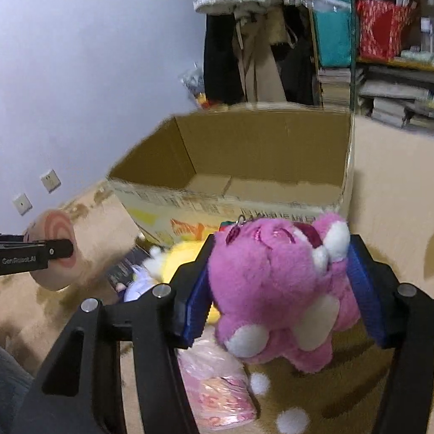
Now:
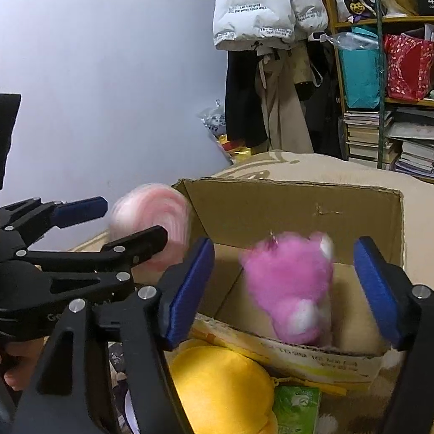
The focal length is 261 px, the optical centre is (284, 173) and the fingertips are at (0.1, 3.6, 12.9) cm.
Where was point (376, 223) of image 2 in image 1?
[334, 140]
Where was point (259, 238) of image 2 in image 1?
[239, 163]
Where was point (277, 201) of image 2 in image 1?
[254, 127]
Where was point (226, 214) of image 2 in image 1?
[211, 143]
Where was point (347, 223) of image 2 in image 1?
[311, 142]
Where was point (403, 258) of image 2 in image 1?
[351, 160]
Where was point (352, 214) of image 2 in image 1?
[315, 134]
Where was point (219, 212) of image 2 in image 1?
[206, 142]
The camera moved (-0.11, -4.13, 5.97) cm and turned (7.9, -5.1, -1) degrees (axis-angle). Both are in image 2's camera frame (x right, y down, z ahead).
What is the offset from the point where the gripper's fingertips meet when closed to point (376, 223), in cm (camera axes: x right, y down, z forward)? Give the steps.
Same point in image 1: (334, 140)
Lens distortion: small
Corrected for the turn = (334, 140) rotated by (-7.9, 5.1, 1) degrees = (358, 177)
Parallax in y = 177 - 223 = -46 px
Pixels from centre = 177 - 173 = 4 px
Depth = (focal length · move down - pixels from centre · move ahead) / parallax = (261 · (-4.13) - 4 · 5.97) / (-46) = (-1077.93 - 23.88) / (-46) = -1101.81 / (-46) = 24.0 cm
Right of the camera ≈ 8.9 cm
Down from the camera ≈ 4.8 cm
Offset = (right, down, depth) - fingertips = (8.9, 4.8, 24.0) - (0.1, 3.6, 12.9) = (8.8, 1.2, 11.1) cm
Between the fingers? no
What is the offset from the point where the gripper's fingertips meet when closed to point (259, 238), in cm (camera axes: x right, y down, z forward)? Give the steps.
Same point in image 1: (239, 163)
Lens distortion: small
Corrected for the turn = (239, 163) rotated by (-7.9, 5.1, 1) degrees = (262, 198)
Parallax in y = 198 - 238 = -40 px
Pixels from centre = 198 - 173 = 25 px
Depth = (focal length · move down - pixels from centre · move ahead) / parallax = (261 · (-4.13) - 25 · 5.97) / (-40) = (-1077.93 - 149.25) / (-40) = -1227.18 / (-40) = 30.7 cm
Right of the camera ≈ -3.1 cm
Down from the camera ≈ 7.8 cm
Offset = (right, down, depth) - fingertips = (-3.1, 7.8, 30.7) - (0.1, 3.6, 12.9) = (-3.2, 4.2, 17.8) cm
Between the fingers? no
